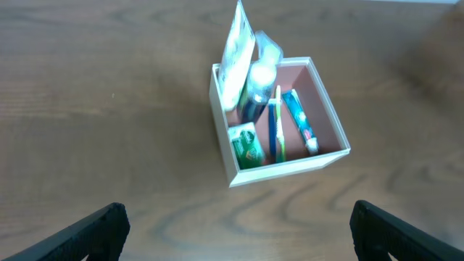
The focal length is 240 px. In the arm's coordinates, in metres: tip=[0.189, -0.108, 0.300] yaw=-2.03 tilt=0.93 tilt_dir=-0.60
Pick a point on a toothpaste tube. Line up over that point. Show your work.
Toothpaste tube: pixel (288, 96)
Going straight down, the gripper lands at: (193, 237)
Offset right in the image ≈ 0.175 m
Offset up in the image ≈ 0.275 m
Image right, in the arm's axes = (cos(yaw), sin(yaw)) = (cos(-2.03), sin(-2.03)) = (-0.443, -0.896)
Image up, in the arm's axes = (-sin(yaw), cos(yaw)) = (0.896, -0.443)
Move = offset right * image right + offset up * image up = 0.175 * (-0.443, -0.896) + 0.275 * (0.896, -0.443) = (0.169, -0.279) m
New position = tip + move = (0.189, -0.108) + (0.169, -0.279) = (0.358, -0.387) m
Distance to move = sqrt(0.169^2 + (-0.279)^2) = 0.326 m
Lined up already (within 0.02 m)? 0.326 >= 0.02, so no
